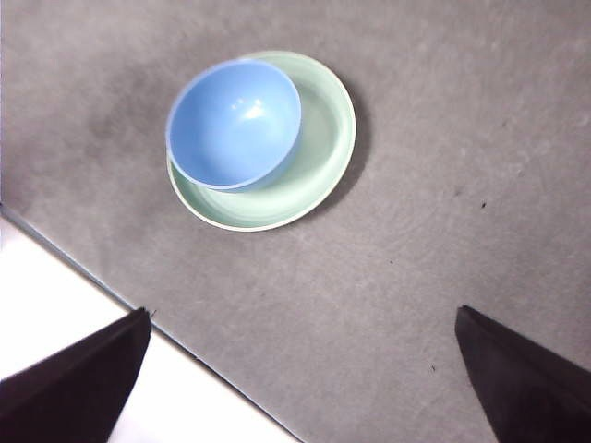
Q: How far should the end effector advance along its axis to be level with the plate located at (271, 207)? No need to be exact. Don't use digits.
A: twenty-eight centimetres
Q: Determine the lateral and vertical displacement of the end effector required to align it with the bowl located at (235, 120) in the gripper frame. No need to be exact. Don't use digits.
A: left by seven centimetres; up by one centimetre
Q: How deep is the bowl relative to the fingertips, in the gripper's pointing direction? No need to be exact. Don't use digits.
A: thirty-four centimetres
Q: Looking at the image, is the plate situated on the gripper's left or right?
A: left
